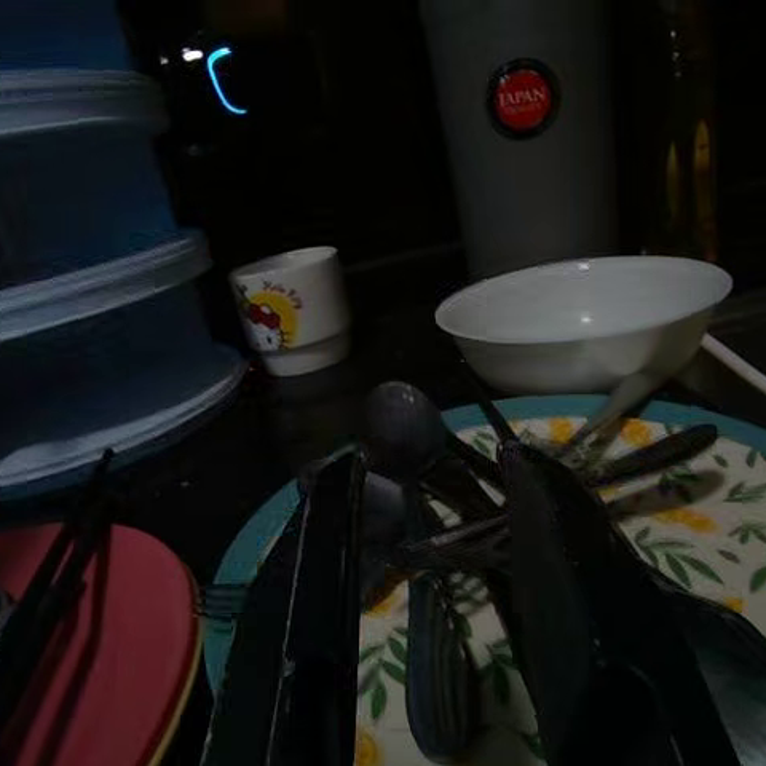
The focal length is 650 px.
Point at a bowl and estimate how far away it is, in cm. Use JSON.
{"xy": [602, 302], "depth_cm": 41.0}
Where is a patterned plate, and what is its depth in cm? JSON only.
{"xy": [758, 527], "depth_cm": 20.5}
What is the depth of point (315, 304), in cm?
47.2
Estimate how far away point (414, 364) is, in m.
0.465
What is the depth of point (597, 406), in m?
0.299
